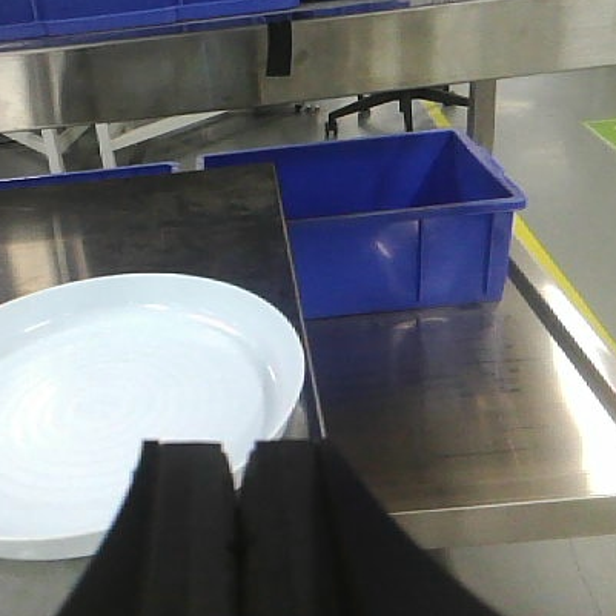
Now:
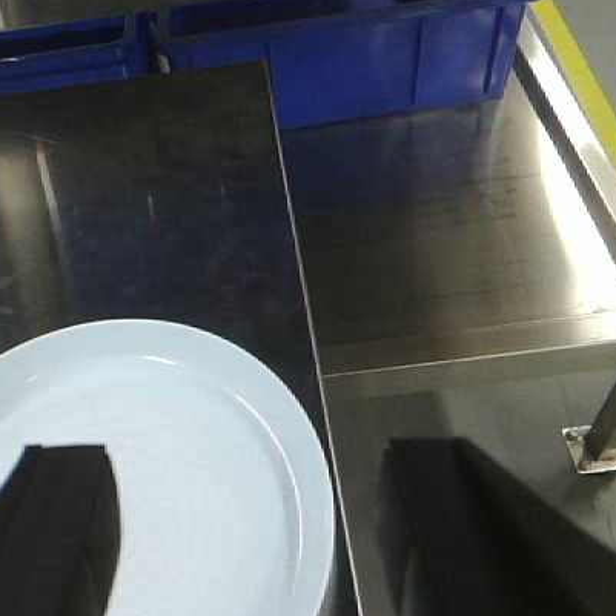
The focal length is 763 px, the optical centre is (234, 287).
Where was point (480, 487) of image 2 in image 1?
on the gripper
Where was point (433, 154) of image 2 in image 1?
[439, 341]
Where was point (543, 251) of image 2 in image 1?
[548, 419]
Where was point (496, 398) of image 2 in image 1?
[525, 608]
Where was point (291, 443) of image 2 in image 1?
[272, 346]
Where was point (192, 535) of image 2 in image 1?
[179, 409]
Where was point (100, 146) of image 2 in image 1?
[130, 206]
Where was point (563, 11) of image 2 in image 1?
[563, 267]
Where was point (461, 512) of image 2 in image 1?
on the gripper
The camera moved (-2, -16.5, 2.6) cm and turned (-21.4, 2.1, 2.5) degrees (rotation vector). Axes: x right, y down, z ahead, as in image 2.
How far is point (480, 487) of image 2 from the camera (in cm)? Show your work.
Same point in image 1: it moves with the camera, so can't triangulate
Depth by eye ≈ 9.7 cm
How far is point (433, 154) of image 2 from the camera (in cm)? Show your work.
Same point in image 1: (439, 341)
Lens distortion: small
Corrected for the turn = (439, 341) rotated by (21.4, -2.1, -2.5) degrees = (414, 41)
Disparity in y = 41 - 154 = -113 px
Pixels from centre = 41 - 287 = -246 px
Depth = (focal length * move down - pixels from centre * move ahead) / disparity = (763 * (-16.5) - (-246) * 2.6) / (-113) = (-12589.5 - (-639.6)) / (-113) = -11949.9 / (-113) = 105.8 cm
